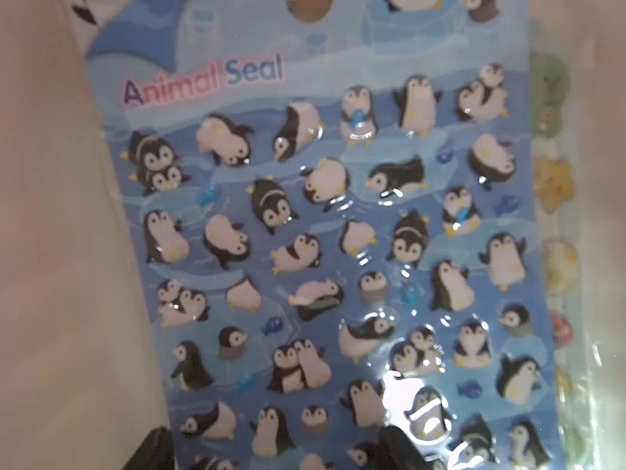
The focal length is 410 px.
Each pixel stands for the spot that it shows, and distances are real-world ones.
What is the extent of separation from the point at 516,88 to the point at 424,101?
22 mm

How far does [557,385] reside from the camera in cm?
12.1

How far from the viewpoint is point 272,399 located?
107 mm

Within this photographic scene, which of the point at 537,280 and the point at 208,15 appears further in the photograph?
the point at 537,280

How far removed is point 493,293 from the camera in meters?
0.111

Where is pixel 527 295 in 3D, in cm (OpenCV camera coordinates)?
(5.5, 1.4, 11.3)

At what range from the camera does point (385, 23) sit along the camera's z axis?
0.293 feet

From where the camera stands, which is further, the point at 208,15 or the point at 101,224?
the point at 101,224

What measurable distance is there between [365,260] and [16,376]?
9.8 centimetres

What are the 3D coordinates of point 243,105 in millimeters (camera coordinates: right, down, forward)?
(-16, -27, 90)

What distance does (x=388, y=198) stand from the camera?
100mm

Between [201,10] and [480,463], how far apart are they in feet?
0.420

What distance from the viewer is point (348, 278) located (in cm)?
10.4

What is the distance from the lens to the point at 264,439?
108 mm

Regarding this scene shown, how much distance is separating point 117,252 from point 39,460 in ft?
0.193

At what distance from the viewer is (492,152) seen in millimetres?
101

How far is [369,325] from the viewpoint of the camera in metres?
0.107

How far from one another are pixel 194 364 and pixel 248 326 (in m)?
0.016

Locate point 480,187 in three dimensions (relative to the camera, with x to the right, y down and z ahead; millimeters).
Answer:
(40, -11, 104)

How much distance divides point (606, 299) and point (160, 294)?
12.2cm
